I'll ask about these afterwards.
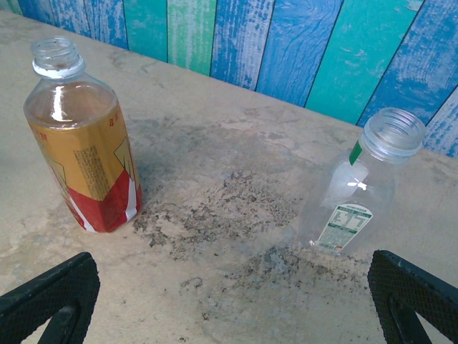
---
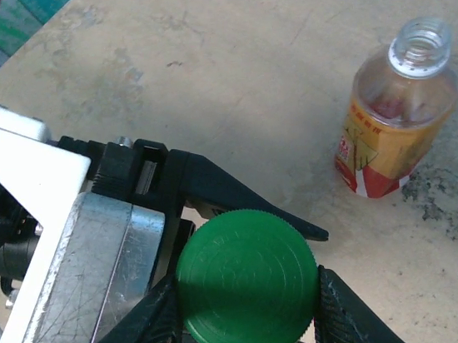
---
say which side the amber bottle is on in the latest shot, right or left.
right
